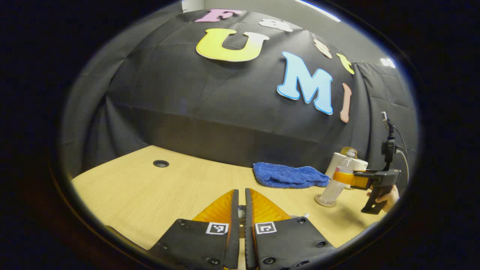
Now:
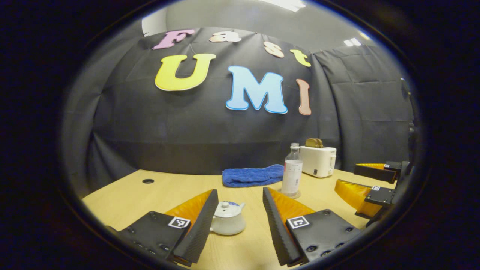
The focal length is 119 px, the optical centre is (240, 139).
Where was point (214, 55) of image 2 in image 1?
[267, 37]
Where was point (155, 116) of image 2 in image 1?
[188, 85]
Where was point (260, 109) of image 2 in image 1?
[309, 103]
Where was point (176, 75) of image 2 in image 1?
[223, 46]
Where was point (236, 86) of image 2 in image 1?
[289, 73]
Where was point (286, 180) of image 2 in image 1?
[332, 187]
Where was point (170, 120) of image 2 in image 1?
[206, 92]
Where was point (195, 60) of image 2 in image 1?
[246, 36]
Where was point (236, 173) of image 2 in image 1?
[271, 168]
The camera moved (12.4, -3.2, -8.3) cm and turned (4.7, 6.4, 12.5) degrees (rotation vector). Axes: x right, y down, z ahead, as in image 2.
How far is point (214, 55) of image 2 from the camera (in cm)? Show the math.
Same point in image 1: (267, 37)
Lens distortion: too large to triangulate
Depth ≈ 55.6 cm
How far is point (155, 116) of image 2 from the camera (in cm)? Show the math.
Same point in image 1: (188, 85)
Lens distortion: too large to triangulate
Depth ≈ 48.7 cm
